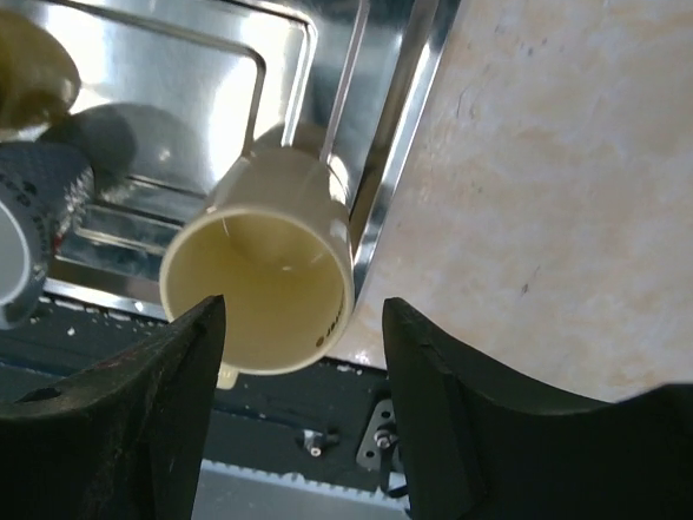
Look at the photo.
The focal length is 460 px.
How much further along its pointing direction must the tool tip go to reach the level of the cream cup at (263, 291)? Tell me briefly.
Still 6cm.
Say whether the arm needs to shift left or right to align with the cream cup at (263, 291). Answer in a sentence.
I'd say left.
